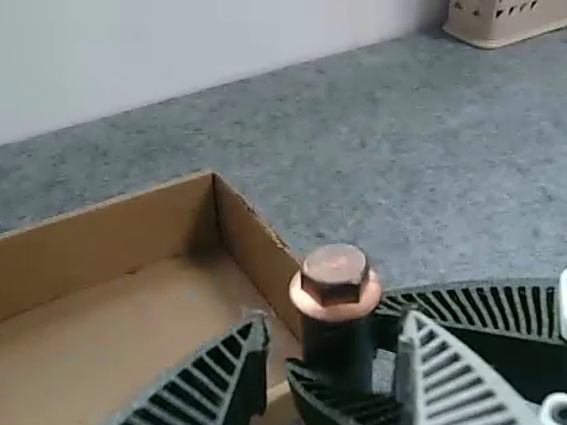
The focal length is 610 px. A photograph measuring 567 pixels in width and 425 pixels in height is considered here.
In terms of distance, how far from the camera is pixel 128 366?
298 mm

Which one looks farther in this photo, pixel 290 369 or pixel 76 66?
pixel 76 66

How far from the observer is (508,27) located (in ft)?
1.845

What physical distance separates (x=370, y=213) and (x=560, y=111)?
21.9 cm

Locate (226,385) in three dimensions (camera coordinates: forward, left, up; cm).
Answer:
(10.6, 1.0, -3.0)

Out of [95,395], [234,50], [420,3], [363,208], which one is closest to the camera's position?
[95,395]

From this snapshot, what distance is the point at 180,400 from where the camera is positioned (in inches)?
3.88

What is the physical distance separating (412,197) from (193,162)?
15.8cm

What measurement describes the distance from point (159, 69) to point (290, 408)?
33.0 cm

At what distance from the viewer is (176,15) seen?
0.467 meters

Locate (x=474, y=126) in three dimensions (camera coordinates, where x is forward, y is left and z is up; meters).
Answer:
(0.486, -0.153, 0.069)

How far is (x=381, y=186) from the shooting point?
16.64 inches

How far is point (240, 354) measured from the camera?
112mm

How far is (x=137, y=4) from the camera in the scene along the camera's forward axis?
0.447m

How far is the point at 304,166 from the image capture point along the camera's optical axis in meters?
0.442

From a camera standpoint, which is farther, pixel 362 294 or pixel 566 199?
pixel 566 199

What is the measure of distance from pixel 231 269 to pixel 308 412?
219mm

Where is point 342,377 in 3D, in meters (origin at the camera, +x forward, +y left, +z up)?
(0.146, -0.014, -0.040)

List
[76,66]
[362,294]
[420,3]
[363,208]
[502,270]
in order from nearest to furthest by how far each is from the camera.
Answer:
[362,294] → [502,270] → [363,208] → [76,66] → [420,3]

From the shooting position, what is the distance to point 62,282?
330 millimetres

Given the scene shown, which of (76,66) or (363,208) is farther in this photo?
(76,66)

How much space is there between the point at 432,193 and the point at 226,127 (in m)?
0.171

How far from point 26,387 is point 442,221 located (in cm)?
25.7
